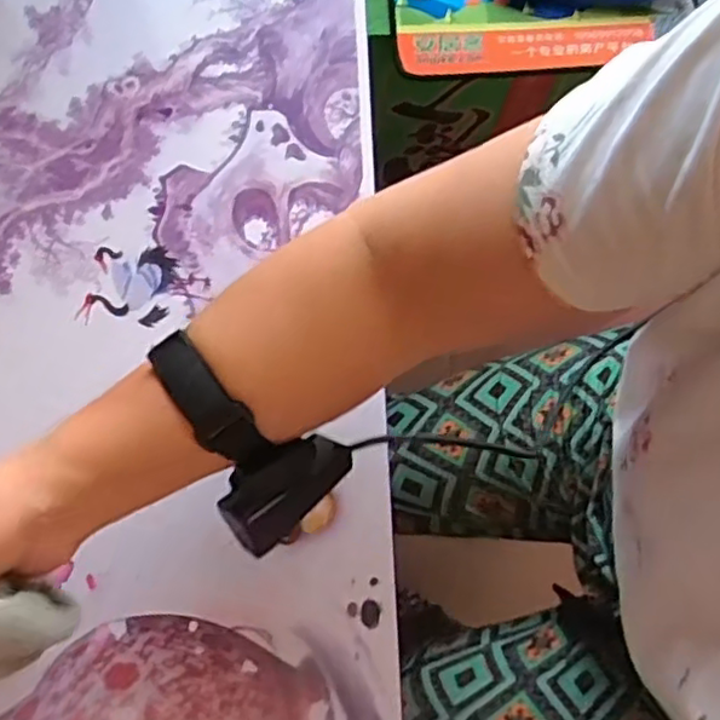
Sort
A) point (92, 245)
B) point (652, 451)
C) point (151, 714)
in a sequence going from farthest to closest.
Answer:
1. point (92, 245)
2. point (151, 714)
3. point (652, 451)

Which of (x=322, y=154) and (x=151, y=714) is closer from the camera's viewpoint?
(x=151, y=714)

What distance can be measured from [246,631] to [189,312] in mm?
191

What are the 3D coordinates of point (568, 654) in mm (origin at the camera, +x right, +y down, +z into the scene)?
(169, 237, 642)

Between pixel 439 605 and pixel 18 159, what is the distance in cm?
72.4

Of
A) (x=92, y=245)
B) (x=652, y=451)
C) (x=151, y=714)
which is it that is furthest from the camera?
(x=92, y=245)

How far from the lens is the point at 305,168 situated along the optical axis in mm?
490

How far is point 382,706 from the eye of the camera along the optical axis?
1.437 ft

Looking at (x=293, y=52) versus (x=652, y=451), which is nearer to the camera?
(x=652, y=451)

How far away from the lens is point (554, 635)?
0.659 m

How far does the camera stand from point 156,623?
43.3 cm

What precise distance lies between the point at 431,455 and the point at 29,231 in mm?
378

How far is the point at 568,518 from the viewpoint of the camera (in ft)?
2.102

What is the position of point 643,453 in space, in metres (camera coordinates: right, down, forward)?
(0.126, 0.040, 0.344)

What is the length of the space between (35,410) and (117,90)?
0.221m

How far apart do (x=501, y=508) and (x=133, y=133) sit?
0.430 m

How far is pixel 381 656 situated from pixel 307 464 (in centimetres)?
13.0

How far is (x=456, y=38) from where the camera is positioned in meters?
0.583

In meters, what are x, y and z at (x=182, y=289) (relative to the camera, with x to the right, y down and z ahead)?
(-0.115, -0.046, 0.471)

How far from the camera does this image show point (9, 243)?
1.535 feet

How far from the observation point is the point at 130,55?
19.42 inches

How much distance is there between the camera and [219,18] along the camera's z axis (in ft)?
1.636

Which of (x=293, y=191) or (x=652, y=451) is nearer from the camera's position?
(x=652, y=451)
